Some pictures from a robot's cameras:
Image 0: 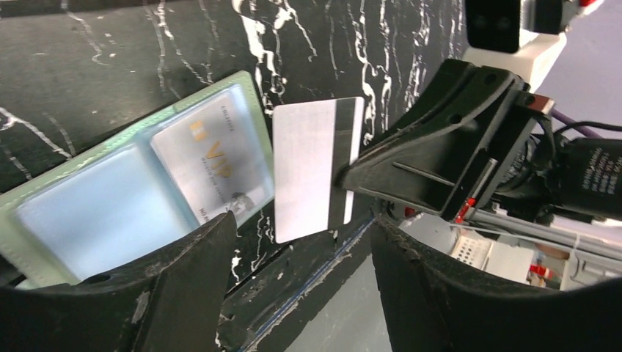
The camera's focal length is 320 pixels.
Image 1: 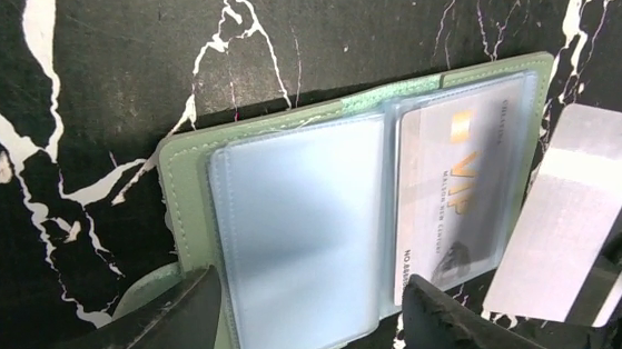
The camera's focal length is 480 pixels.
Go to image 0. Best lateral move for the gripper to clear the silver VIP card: right.
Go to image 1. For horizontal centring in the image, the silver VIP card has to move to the left.
